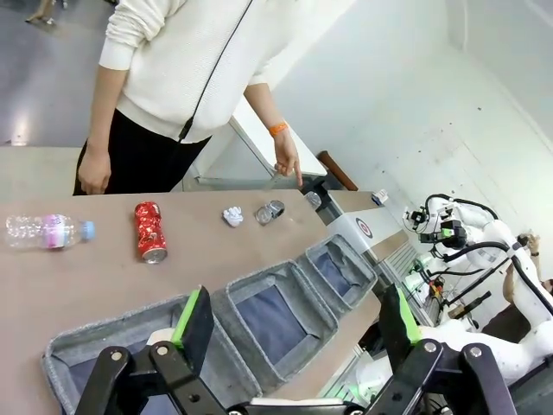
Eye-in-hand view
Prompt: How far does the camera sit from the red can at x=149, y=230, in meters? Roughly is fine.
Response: I'd estimate 0.6 metres.

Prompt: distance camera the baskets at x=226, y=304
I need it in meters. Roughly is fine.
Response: Around 0.5 metres.

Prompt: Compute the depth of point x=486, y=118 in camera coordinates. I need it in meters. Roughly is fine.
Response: That's 2.8 metres.

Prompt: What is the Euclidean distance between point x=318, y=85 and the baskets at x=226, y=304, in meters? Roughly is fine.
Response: I'd say 2.3 metres.

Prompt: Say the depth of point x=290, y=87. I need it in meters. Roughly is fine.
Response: Maybe 2.3 metres.

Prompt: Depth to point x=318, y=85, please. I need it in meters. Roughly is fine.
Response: Around 2.4 metres.

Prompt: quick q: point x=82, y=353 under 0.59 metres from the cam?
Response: yes

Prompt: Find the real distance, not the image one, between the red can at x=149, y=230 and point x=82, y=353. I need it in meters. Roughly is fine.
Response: Close to 0.3 metres.

